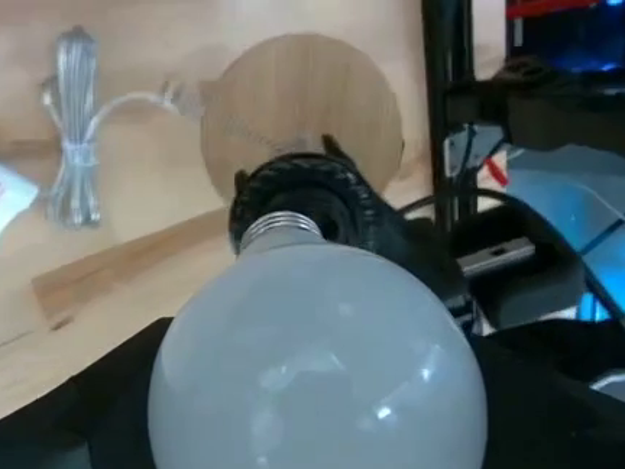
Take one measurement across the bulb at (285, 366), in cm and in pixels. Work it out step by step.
Physical size ≈ 5.3 cm
Edges: (155, 366), (478, 366)
Size in pixels = 478 - 155 = 323 px
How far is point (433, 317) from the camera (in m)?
0.077
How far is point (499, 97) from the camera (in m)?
0.519
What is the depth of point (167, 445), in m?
0.076
